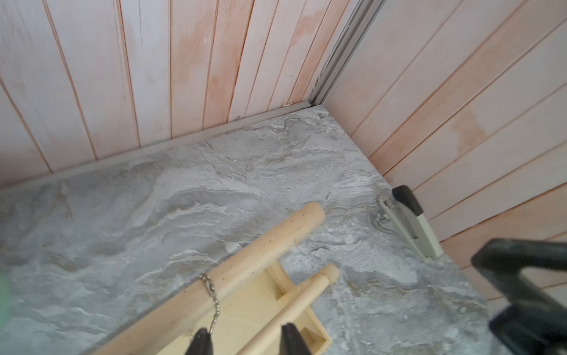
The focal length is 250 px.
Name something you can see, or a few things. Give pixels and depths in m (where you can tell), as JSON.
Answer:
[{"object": "jewelry display stand", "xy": [243, 262], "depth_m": 0.152}, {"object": "necklace", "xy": [217, 309]}, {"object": "stapler", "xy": [408, 222], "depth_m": 0.573}]

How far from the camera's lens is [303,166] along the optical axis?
0.56 metres

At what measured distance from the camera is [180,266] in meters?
0.36

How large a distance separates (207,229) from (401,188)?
0.40m

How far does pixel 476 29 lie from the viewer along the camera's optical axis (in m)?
0.49

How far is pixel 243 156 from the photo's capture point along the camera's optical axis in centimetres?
51.3

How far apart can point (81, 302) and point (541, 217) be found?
2.434ft

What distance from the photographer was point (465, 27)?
49.9 cm

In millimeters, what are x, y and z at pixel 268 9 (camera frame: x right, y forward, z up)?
(-27, 422, 250)

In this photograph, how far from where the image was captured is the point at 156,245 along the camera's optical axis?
0.36 metres

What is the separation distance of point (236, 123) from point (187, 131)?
113 mm

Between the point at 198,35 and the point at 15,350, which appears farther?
the point at 198,35

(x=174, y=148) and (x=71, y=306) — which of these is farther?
(x=174, y=148)

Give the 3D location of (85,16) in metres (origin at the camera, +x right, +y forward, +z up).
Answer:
(-0.219, 0.260, 0.167)

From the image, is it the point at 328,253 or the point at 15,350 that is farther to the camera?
the point at 328,253

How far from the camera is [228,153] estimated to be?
502 mm

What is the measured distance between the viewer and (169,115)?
43.4 centimetres

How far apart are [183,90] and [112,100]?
11.2 centimetres
